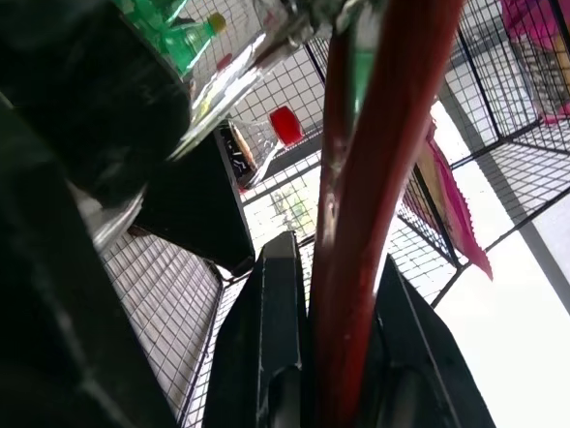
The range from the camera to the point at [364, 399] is 6.1 cm.
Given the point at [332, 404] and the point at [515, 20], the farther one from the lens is the point at [515, 20].
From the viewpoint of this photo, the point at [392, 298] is 7.0 cm away.
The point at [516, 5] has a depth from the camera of 31.8 cm.
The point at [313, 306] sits 6.3 cm from the camera.
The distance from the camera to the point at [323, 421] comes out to 6.2 cm.
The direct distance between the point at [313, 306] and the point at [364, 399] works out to 1.6 cm.
